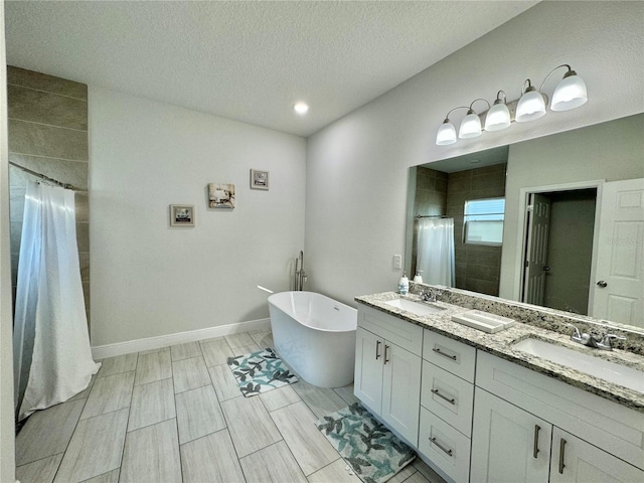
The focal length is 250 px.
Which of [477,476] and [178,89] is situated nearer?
[477,476]

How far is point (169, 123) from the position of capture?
107 inches

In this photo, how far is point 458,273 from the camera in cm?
187

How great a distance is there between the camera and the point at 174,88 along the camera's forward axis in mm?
2389

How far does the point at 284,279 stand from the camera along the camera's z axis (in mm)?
3580

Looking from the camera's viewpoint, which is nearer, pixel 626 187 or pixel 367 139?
pixel 626 187

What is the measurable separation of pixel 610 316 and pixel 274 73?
2.70 m

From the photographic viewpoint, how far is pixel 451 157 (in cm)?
186

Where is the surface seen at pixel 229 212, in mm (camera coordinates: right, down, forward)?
(-1155, -360, 3121)

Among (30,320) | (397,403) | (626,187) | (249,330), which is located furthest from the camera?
(249,330)

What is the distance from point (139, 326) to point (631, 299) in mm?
3799

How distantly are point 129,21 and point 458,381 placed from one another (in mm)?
2905

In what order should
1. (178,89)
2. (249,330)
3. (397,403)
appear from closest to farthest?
(397,403)
(178,89)
(249,330)

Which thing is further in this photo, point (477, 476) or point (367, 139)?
point (367, 139)

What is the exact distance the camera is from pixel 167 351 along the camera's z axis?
273 cm

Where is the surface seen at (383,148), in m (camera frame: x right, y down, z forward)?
(0.60, -0.90, 2.40)

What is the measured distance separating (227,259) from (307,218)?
1.22m

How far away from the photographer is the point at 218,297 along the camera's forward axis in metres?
3.11

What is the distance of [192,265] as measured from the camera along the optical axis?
9.64ft

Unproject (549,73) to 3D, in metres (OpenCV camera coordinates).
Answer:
(1.23, -0.91, 1.35)

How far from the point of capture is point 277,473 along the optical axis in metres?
1.42

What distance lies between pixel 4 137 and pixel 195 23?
1.23 m

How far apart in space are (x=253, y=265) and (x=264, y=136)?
171cm
